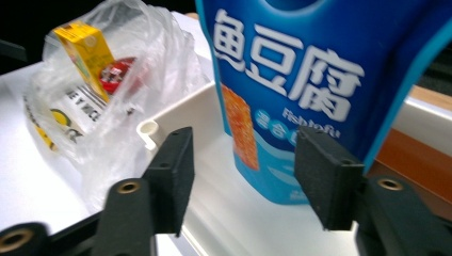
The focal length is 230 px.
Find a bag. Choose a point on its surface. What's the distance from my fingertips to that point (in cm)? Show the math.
Where the fingertips would meet: pixel (244, 141), depth ~ 11.2 cm
Bag: pixel (100, 144), depth ~ 22.7 cm
Forward = object depth - fingertip depth = 22.7 - 11.2 = 11.5 cm
Right of the fingertips ~ -13.1 cm
Down from the fingertips ~ 1.0 cm
Total distance = sqrt(forward**2 + right**2 + down**2) = sqrt(11.5**2 + (-13.1)**2 + 1.0**2) = 17.5 cm
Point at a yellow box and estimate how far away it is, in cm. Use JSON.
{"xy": [80, 37], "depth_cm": 30.2}
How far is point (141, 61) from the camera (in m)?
0.252
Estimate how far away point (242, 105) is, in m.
0.191
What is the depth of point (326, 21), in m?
0.118
